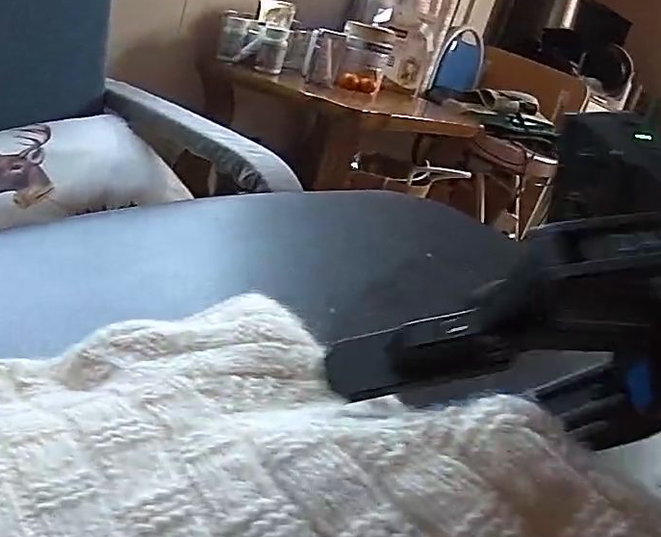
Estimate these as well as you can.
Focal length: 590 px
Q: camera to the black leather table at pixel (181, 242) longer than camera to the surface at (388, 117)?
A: No
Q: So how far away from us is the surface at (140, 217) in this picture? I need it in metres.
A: 0.508 metres
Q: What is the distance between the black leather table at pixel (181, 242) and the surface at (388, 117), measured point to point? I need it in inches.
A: 31.8 inches
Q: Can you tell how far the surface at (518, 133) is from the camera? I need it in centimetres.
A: 175.0 centimetres
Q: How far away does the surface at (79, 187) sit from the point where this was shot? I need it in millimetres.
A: 763 millimetres
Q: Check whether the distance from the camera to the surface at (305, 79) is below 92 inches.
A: Yes
